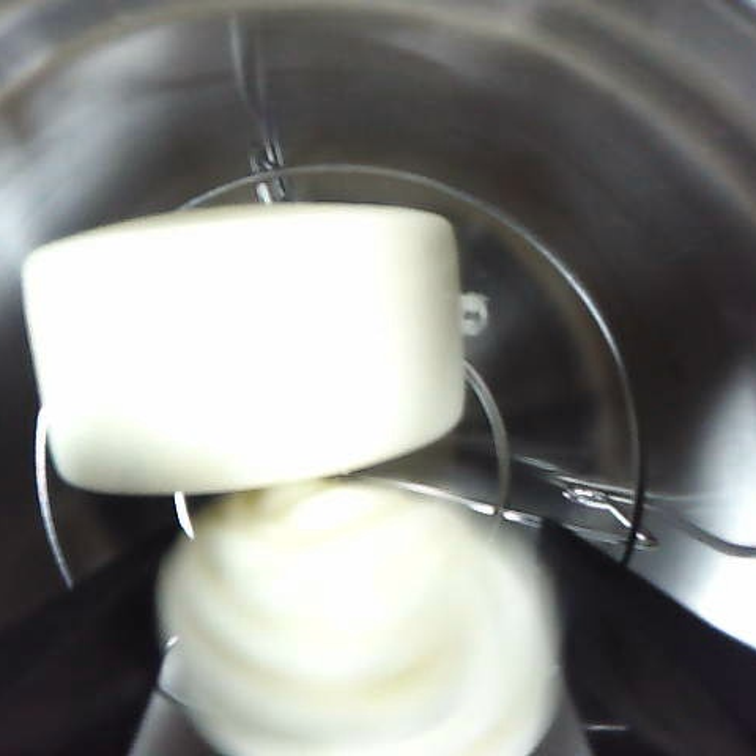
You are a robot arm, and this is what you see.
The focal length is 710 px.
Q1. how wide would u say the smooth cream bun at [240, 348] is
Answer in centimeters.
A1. 3.4 centimeters.

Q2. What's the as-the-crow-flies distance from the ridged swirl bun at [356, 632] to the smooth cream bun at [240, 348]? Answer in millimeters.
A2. 44 millimeters.

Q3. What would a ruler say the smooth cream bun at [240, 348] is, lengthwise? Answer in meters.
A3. 0.059 meters.

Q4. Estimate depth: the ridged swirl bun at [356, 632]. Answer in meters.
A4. 0.099 meters.

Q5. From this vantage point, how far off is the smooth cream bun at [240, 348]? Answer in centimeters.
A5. 8.4 centimeters.

